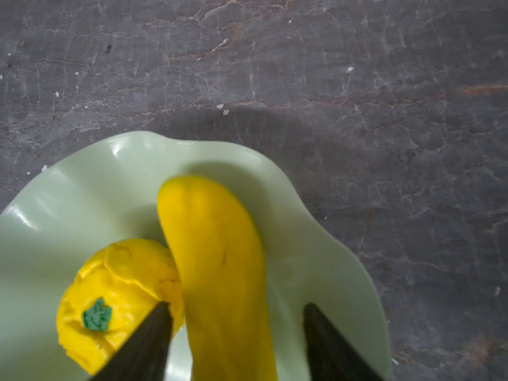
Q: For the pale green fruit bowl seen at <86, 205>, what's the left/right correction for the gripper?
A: left by 9.3 cm
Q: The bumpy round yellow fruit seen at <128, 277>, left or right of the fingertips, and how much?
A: left by 5.2 cm
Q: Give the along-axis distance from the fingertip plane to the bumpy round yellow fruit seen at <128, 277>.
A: 1.3 cm
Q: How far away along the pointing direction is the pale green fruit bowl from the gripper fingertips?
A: 5.2 cm
